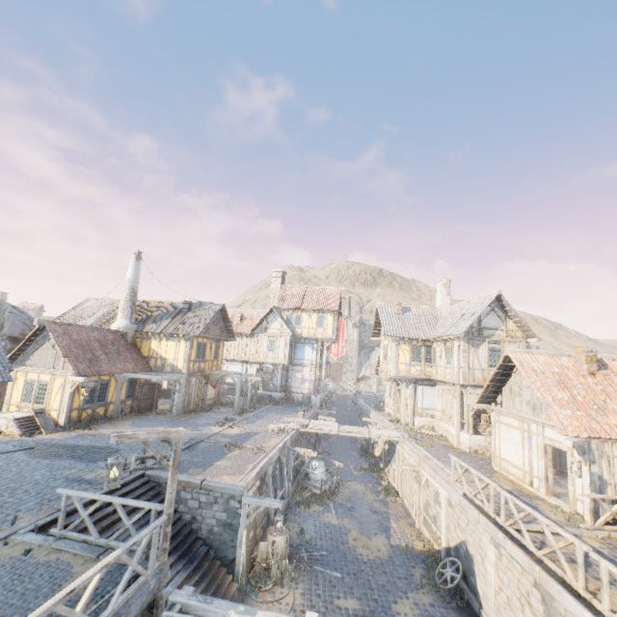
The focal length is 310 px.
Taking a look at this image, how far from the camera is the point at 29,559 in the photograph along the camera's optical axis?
22.8 ft

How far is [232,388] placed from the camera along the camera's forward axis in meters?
34.9

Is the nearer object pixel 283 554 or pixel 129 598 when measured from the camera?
pixel 129 598

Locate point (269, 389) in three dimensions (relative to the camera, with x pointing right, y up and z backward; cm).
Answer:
(-409, -854, -3234)

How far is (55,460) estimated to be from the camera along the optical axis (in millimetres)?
12609

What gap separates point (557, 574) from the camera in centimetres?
787

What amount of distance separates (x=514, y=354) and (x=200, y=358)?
69.1 feet

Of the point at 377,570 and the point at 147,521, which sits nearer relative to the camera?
the point at 147,521

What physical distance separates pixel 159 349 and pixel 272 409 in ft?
36.0

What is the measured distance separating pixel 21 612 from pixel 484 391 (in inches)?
697

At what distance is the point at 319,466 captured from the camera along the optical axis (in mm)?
18547

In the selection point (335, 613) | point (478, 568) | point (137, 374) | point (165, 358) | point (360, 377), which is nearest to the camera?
point (335, 613)

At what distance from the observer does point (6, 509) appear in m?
8.83

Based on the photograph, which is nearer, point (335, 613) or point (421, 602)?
point (335, 613)

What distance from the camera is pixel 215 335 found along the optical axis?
1040 inches

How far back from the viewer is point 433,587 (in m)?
11.7

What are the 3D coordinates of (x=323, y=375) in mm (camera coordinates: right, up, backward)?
(1564, -7011, -32281)

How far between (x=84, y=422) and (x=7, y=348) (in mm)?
9346

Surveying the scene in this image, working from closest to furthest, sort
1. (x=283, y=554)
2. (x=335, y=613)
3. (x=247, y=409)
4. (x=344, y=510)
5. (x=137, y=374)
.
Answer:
(x=335, y=613) < (x=283, y=554) < (x=344, y=510) < (x=137, y=374) < (x=247, y=409)

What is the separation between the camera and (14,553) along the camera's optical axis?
7.08 metres

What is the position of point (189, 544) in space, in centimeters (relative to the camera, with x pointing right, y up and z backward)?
(-420, -832, -1089)

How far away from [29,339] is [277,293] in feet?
73.6

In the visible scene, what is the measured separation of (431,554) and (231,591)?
346 inches
